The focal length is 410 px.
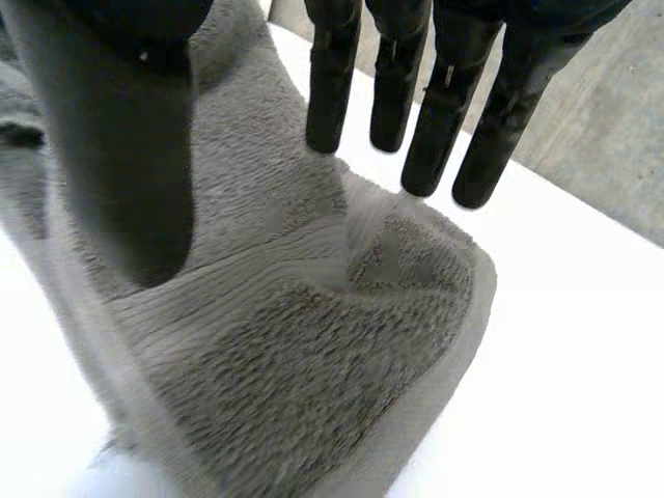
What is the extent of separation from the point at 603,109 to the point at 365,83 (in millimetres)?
311

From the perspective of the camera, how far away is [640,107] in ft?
1.505

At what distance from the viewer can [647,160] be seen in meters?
0.464

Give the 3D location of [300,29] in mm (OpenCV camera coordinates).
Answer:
(-52, -401, 754)

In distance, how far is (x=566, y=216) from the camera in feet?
1.436

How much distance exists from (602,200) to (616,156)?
0.181 feet

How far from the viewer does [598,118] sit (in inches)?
19.16

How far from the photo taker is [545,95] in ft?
1.702

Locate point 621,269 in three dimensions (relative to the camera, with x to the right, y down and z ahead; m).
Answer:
(0.271, 0.022, 0.373)

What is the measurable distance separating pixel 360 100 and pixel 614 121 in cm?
30.2

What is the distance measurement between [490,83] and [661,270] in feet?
1.014

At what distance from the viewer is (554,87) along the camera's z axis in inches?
20.06

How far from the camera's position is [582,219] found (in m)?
0.447

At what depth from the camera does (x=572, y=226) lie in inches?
16.40

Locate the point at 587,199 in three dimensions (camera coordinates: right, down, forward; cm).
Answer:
(32.8, -5.8, 51.3)

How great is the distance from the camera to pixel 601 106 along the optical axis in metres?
0.482
